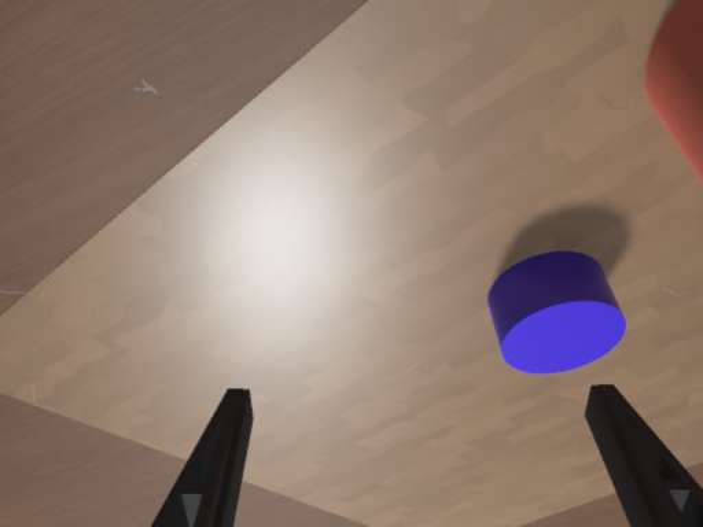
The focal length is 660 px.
### Q: distance between the cylinder located at (555,313) and the point at (280,520)?
A: 5 cm
B: 11 cm
C: 23 cm
D: 51 cm
C

### How far away does the point at (280,520) sit from the point where this was shot?
A: 19 cm
B: 37 cm
B

### Which is more close to camera, the cylinder located at (555,313) or the point at (105,448)?
A: the point at (105,448)
B: the cylinder located at (555,313)
B

### How far back from the lens is the point at (512,202)?
A: 5 cm
B: 3 cm
C: 10 cm
D: 20 cm
D

### If I'm looking through this camera, how far away is the point at (315,165)?
A: 18 cm
B: 10 cm
A

### Find the depth of the point at (474,107).
A: 10 cm
B: 17 cm
B

